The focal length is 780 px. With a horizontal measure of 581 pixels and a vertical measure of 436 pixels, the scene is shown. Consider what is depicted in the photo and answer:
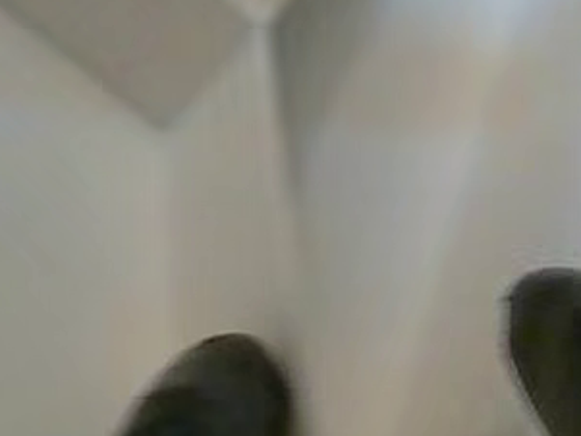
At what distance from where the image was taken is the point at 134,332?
0.112 m

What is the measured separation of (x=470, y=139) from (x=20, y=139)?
0.078 m

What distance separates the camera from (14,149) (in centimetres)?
11.6

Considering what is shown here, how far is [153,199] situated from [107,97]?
1.8 centimetres

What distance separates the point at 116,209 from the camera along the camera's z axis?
11.5cm

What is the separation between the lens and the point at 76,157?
116mm

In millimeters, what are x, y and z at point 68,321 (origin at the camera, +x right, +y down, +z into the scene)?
(-30, 14, 109)

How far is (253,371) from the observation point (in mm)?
96

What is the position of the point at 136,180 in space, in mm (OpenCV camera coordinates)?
(-23, -6, 118)

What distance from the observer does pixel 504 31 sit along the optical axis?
0.155 meters

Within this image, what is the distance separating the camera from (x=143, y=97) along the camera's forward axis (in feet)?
0.397

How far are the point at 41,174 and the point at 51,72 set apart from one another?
16 mm

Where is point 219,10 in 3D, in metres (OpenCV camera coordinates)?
(-0.010, -0.030, 0.116)

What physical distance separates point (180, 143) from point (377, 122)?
0.112 feet

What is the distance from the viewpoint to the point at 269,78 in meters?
0.120

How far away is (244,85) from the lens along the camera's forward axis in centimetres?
11.8
